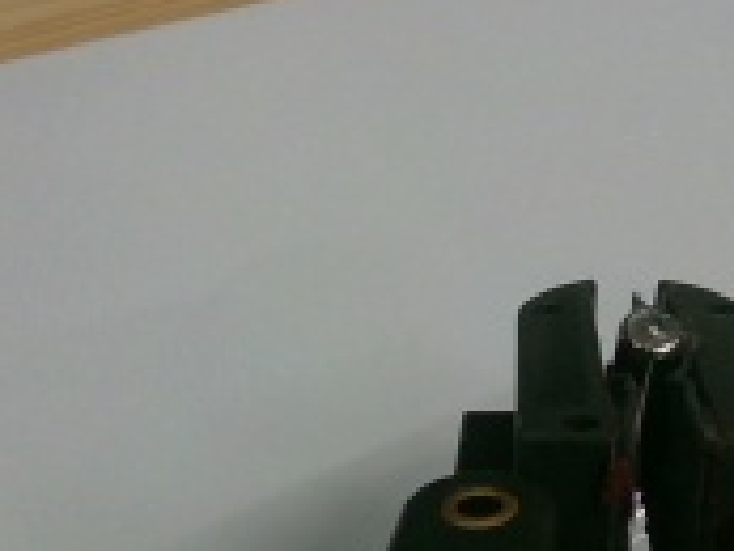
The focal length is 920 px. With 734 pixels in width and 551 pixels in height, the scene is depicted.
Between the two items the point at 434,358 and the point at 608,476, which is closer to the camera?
the point at 608,476

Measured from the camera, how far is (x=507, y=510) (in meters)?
0.071

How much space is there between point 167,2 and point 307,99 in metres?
0.084

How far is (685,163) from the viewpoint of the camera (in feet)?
0.645

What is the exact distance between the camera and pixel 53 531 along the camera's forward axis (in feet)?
0.477

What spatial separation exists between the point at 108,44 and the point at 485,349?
124mm

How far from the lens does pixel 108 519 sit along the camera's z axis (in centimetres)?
14.6

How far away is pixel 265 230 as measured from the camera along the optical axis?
0.187 metres

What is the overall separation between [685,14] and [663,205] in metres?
0.077

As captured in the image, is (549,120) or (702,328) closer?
(702,328)

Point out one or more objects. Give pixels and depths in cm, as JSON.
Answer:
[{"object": "tiny screw", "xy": [651, 332], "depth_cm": 9.1}]

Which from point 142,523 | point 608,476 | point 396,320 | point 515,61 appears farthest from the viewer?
point 515,61

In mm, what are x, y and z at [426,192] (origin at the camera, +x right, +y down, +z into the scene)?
(13, -17, 193)

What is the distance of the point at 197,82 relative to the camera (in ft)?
0.722

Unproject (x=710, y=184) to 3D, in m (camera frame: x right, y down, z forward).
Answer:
(0.074, -0.020, 0.191)

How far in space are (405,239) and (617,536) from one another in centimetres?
10.9

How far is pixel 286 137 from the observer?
0.677ft

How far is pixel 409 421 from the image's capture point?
0.506 ft
